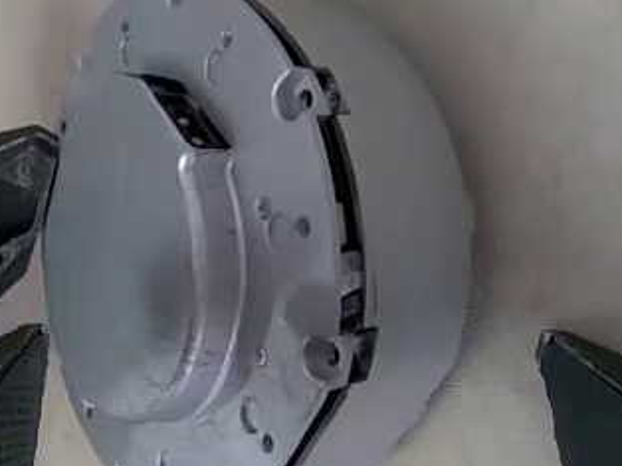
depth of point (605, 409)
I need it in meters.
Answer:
roughly 0.088 m
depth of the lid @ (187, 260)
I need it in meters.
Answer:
roughly 0.102 m
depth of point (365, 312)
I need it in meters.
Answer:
roughly 0.095 m
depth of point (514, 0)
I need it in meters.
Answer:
roughly 0.113 m
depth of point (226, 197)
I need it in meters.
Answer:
roughly 0.102 m
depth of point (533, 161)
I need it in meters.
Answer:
roughly 0.111 m
